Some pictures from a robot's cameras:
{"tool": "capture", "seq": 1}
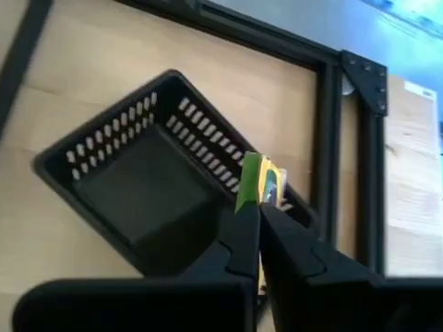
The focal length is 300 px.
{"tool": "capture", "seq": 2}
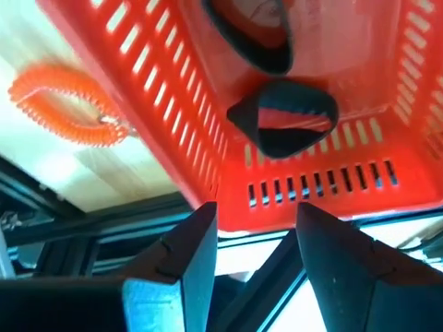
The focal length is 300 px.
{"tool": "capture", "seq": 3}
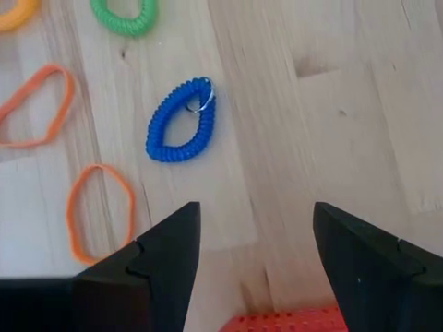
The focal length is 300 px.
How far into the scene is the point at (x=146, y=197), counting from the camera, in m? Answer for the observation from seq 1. Approximately 0.237 meters
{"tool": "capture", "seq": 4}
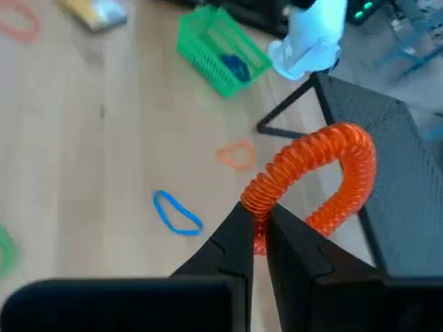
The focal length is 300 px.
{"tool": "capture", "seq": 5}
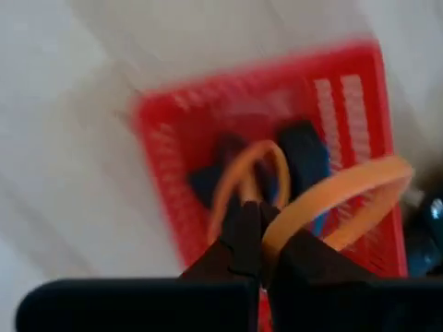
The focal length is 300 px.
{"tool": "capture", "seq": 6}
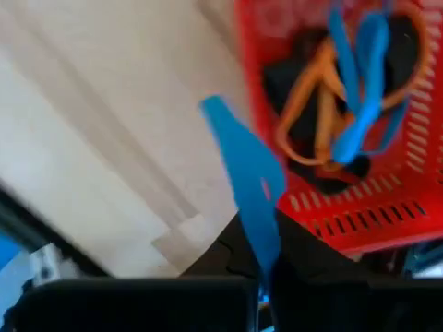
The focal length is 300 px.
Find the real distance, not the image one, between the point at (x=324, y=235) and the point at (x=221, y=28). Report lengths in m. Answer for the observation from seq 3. Approximately 0.158 meters
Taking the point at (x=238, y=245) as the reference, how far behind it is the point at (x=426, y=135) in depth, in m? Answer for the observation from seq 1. Approximately 0.279 meters
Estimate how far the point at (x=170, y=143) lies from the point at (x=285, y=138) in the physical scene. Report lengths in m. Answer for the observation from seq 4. Approximately 0.230 meters
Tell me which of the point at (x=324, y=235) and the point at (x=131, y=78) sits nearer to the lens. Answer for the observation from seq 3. The point at (x=324, y=235)
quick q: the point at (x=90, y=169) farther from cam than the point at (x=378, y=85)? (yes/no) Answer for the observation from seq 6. Yes
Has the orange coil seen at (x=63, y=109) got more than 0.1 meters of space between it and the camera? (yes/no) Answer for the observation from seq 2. Yes
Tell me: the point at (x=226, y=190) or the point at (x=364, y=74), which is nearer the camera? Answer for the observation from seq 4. The point at (x=226, y=190)
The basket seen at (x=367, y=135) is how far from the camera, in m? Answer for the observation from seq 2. Approximately 0.157 meters
